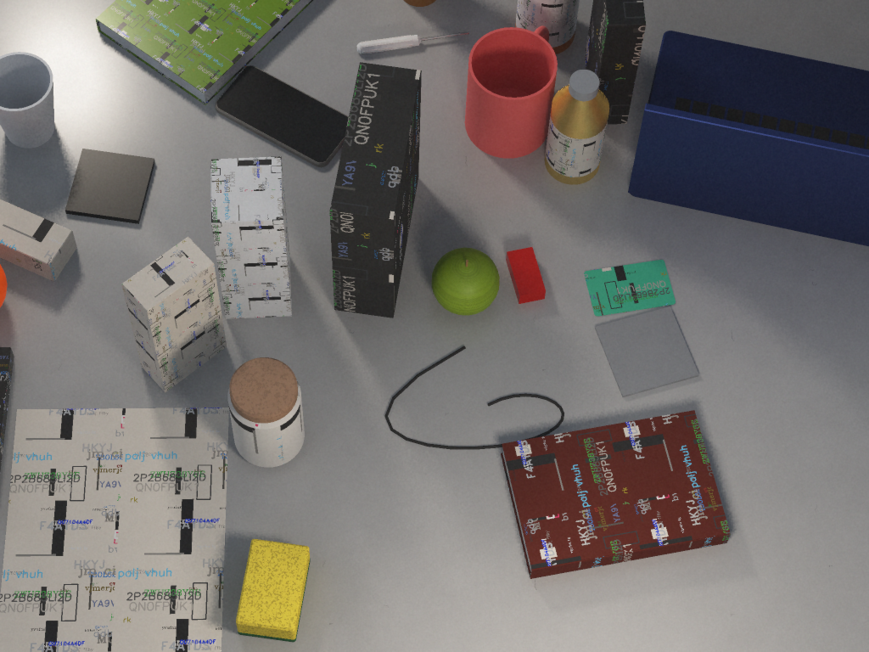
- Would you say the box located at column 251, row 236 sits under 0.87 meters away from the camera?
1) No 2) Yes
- 1
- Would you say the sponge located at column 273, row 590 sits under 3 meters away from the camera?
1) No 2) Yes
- 2
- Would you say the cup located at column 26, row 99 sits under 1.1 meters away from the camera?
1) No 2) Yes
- 1
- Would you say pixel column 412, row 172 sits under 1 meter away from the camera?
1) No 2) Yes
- 1
